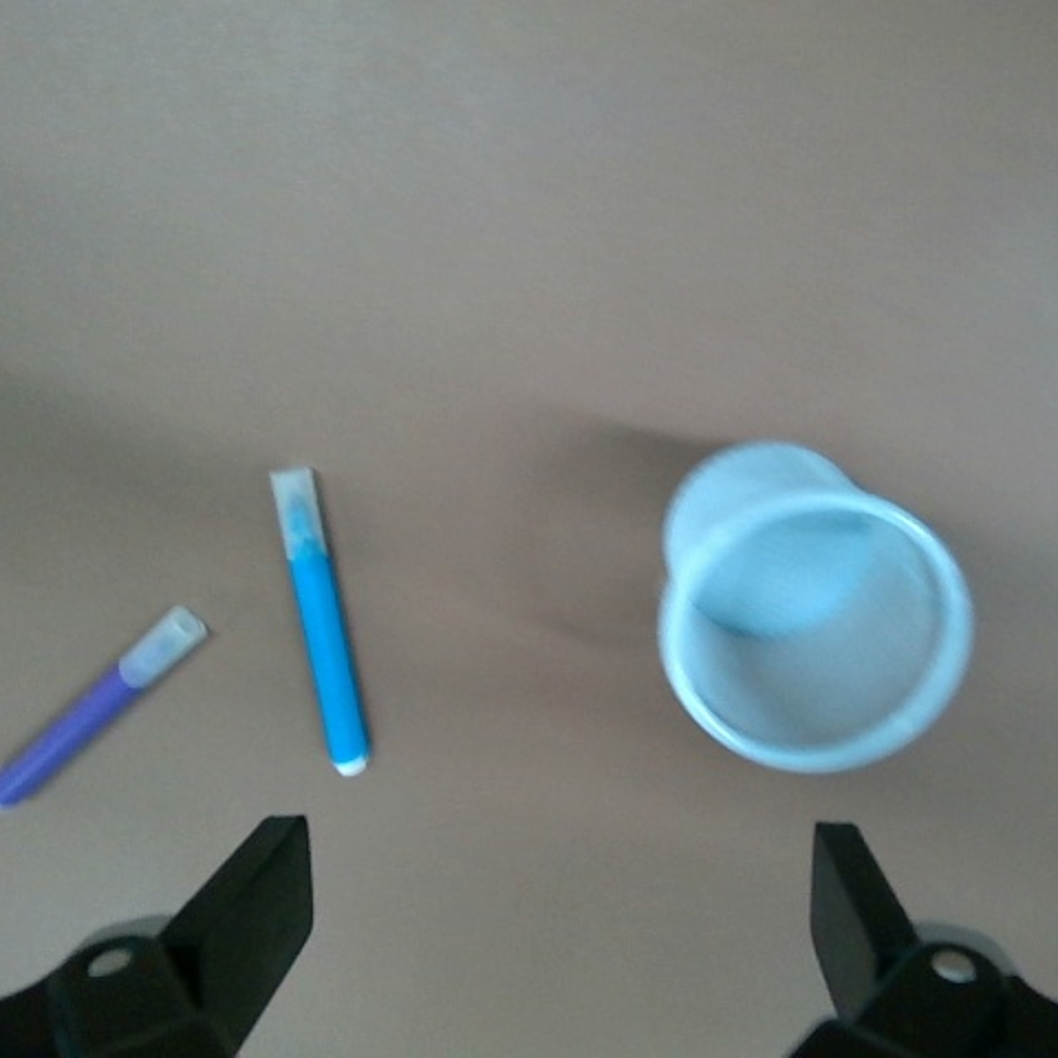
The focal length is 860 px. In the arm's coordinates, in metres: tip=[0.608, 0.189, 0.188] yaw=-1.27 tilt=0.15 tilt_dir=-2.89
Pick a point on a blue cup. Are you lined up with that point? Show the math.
Blue cup: at (814, 627)
Going straight down, the gripper lands at: (598, 555)
Error right in the image: about 0.088 m
Error up in the image: about -0.029 m
Image right, in the arm's axes = (cos(yaw), sin(yaw)) = (cos(-1.27), sin(-1.27)) = (0.296, -0.955)
Image up, in the arm's axes = (-sin(yaw), cos(yaw)) = (0.955, 0.296)
Move = error right * image right + error up * image up = 0.088 * (0.296, -0.955) + (-0.029) * (0.955, 0.296) = (-0.002, -0.093) m
New position = tip + move = (0.608, 0.189) + (-0.002, -0.093) = (0.606, 0.096) m
Distance to move = sqrt((-0.002)^2 + (-0.093)^2) = 0.093 m
Lined up (within 0.02 m)? 0.093 >= 0.02, so no
